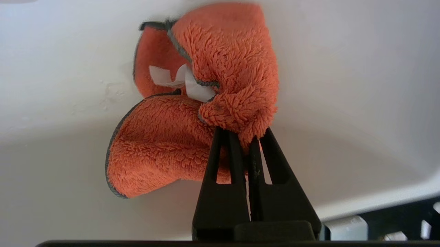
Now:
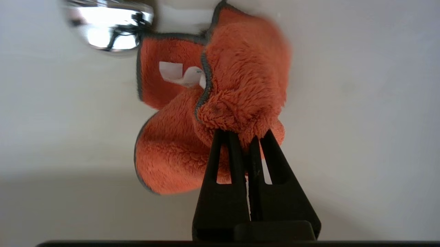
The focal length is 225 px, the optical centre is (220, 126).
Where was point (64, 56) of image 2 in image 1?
out of view
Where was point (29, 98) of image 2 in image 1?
out of view
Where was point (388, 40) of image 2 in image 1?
out of view
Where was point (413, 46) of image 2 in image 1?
out of view
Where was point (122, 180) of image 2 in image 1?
[70, 140]
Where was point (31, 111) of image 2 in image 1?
out of view
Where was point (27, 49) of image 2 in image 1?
out of view
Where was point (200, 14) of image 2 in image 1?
out of view
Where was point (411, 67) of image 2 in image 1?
out of view
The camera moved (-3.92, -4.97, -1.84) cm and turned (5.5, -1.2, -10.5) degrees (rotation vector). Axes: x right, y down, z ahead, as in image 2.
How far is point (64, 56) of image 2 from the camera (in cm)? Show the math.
Match in image 1: out of view, so can't triangulate
Depth by eye ≈ 20.9 cm
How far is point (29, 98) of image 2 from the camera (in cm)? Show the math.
Match in image 1: out of view, so can't triangulate
Depth by eye ≈ 21.4 cm
